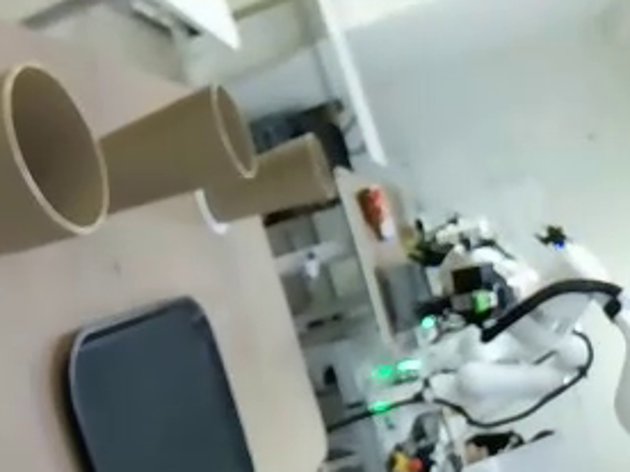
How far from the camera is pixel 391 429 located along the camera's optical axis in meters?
2.508

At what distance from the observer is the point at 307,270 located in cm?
259.0

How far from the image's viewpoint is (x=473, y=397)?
2544mm

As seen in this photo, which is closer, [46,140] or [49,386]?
[46,140]

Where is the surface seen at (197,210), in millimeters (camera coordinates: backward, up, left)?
(-1041, 32, 147)

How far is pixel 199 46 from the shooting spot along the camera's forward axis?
432.6cm

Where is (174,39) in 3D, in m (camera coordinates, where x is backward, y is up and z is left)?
(-4.327, 1.059, 0.731)

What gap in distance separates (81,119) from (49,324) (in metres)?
0.260

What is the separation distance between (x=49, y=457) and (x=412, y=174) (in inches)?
191.87

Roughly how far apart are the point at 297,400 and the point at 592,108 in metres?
4.415

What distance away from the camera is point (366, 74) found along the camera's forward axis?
4.900 m

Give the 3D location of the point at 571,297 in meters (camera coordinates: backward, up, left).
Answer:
(-1.241, -0.089, -0.398)

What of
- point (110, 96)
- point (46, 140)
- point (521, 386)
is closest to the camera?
point (46, 140)

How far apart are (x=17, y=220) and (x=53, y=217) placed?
1.7 centimetres

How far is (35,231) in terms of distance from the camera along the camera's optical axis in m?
0.352

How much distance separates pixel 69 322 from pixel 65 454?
0.117m

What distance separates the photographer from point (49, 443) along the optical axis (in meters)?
0.563

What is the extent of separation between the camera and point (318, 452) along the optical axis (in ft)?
4.017

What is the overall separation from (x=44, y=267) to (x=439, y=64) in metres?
4.731

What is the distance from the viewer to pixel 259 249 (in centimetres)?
125.4

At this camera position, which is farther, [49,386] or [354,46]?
[354,46]

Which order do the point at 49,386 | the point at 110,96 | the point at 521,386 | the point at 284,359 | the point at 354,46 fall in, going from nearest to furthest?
the point at 49,386 < the point at 110,96 < the point at 284,359 < the point at 521,386 < the point at 354,46
